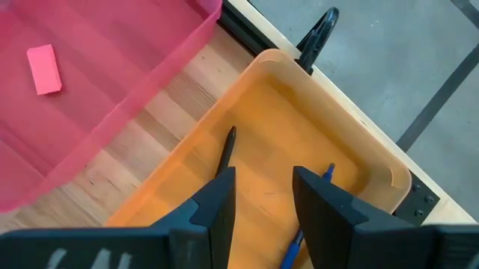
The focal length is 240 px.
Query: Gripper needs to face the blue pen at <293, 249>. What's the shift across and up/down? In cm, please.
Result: Translate 4.5 cm to the right and 15.8 cm down.
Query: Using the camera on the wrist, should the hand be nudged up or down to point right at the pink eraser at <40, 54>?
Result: The gripper should go up.
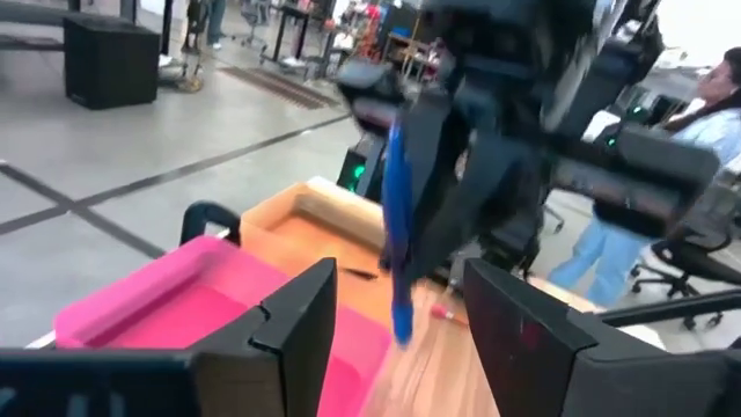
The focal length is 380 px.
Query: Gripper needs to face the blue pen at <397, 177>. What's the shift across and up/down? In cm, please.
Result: Translate 0.2 cm to the left and 2.4 cm up.
